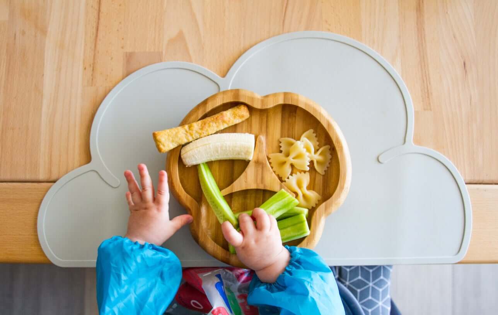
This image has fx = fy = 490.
please estimate depth for the spot at x=363, y=168
Answer in centimetres. Round it. Number only. Answer: 55
Checking: how far is the bamboo plate from my camera right now in centimetres? Round it. Number only. Answer: 51
In the actual world, the spot at x=383, y=251 is how far from the banana piece near x=219, y=148 in centimetres? Round it. Number only. Answer: 21
The grey silicone placemat near x=309, y=67 is how far from the camera in centimetres? Round it. Number only. Answer: 56
What's the length of the vector from the grey silicone placemat near x=309, y=67 to the bamboo plate near x=259, y=170 in centimetres? Round it. Number only. Answer: 14
